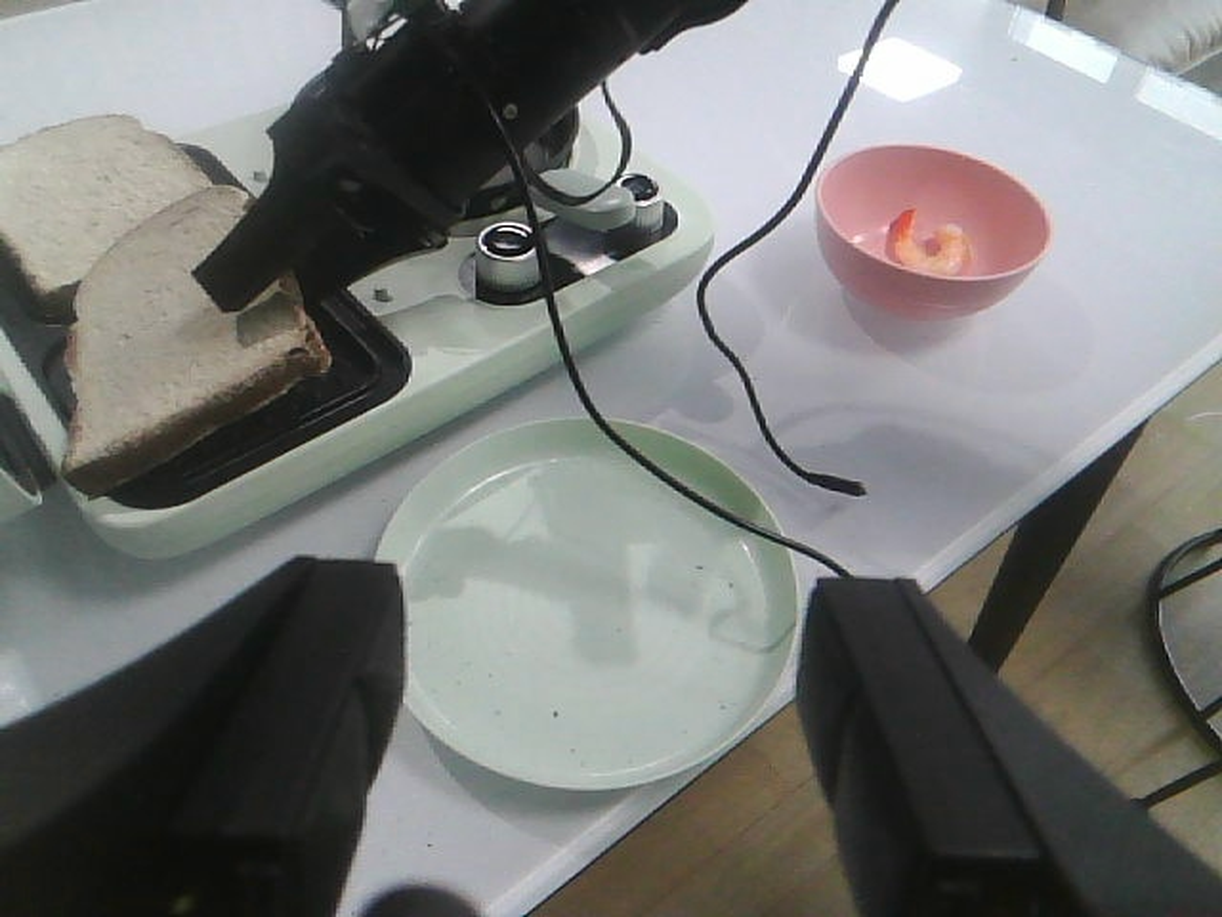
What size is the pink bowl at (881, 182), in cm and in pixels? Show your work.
Real size ≈ 13.5 cm
Opposite edges: (818, 232), (1049, 232)
Size in the image = 1049 − 818 = 231 px
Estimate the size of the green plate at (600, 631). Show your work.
Real size ≈ 17.8 cm
Opposite edges: (400, 506), (743, 731)
Size in the image = √((743 − 400)² + (731 − 506)²) = 410 px
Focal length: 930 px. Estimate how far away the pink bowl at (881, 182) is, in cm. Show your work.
Distance from the camera = focal length × real size ÷ size in the image = 930 × 13.5 ÷ 231 = 54.4 cm
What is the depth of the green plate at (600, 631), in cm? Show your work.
Distance from the camera = focal length × real size ÷ size in the image = 930 × 17.8 ÷ 410 = 40.4 cm
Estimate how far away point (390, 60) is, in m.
0.337
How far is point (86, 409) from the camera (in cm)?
37.8
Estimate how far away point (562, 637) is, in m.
0.402
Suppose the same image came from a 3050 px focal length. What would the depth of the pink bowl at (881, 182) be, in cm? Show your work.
Distance from the camera = focal length × real size ÷ size in the image = 3050 × 13.5 ÷ 231 = 178.2 cm
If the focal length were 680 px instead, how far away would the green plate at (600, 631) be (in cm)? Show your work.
Distance from the camera = focal length × real size ÷ size in the image = 680 × 17.8 ÷ 410 = 29.5 cm
